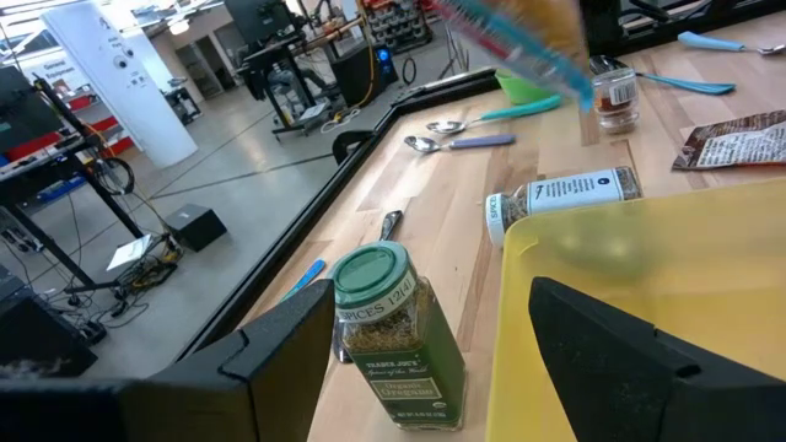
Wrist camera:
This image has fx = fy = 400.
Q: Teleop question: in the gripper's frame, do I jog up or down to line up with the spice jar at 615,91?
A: up
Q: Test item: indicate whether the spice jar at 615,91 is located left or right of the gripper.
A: right
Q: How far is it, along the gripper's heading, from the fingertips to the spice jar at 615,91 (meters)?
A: 0.319 meters
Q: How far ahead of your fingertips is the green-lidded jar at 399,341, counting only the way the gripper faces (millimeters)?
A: 66 millimeters
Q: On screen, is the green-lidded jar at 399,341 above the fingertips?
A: no
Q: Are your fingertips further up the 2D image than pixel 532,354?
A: yes
